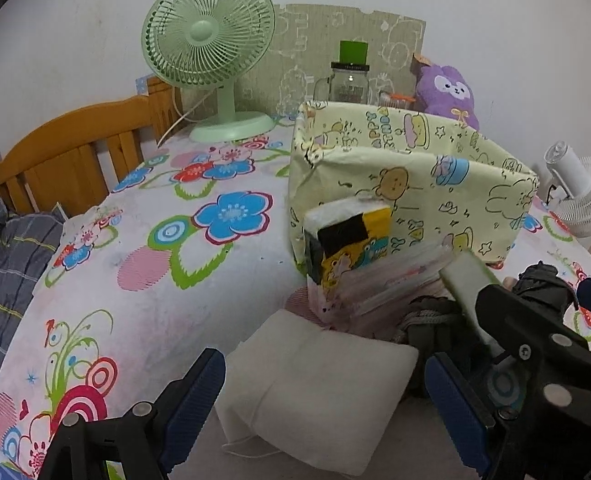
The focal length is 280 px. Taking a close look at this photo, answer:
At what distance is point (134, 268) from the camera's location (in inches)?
8.90

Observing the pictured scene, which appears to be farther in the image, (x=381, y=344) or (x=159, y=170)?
(x=159, y=170)

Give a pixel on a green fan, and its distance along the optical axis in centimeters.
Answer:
(212, 52), 35.1 centimeters

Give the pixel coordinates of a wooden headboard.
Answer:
[75, 157]

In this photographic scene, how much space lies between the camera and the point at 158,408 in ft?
0.219

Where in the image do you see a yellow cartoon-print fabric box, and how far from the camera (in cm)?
(408,185), 16.7 cm

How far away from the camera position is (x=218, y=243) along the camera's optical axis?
0.248 meters

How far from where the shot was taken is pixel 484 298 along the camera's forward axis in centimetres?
8.9

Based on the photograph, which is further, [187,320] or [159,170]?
[159,170]

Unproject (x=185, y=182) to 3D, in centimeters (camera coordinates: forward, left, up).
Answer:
(35.4, 14.9, 7.9)

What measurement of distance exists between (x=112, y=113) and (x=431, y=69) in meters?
0.768

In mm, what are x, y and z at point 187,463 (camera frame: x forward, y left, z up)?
(105, 61, -114)

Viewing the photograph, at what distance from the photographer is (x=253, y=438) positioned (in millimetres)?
119

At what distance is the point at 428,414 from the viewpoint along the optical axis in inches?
4.87

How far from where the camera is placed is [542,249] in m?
0.239

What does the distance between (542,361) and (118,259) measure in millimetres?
308

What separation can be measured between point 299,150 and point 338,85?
15.14 inches

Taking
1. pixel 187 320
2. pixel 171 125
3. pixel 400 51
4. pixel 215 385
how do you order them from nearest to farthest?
1. pixel 215 385
2. pixel 187 320
3. pixel 400 51
4. pixel 171 125

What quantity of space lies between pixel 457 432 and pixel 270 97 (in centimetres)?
67.9

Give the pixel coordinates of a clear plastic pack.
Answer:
[394,281]

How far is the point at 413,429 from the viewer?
4.63 inches
